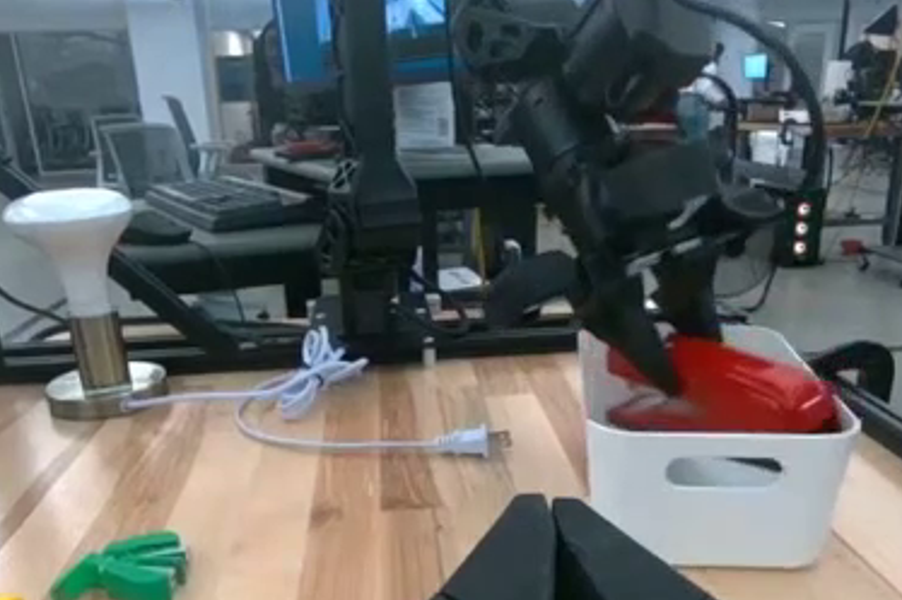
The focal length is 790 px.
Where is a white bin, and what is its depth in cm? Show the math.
Location: (712, 512)
Edges: (586, 437), (833, 504)
Size in the image = √((833 - 586)² + (504 - 437)²) = 256 px
True size ≈ 12.8 cm
Depth = focal length · true size / size in the image = 790 · 12.8 / 256 = 39.5 cm
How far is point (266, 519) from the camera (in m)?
0.48
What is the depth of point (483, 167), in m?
1.25
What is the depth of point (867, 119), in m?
4.31
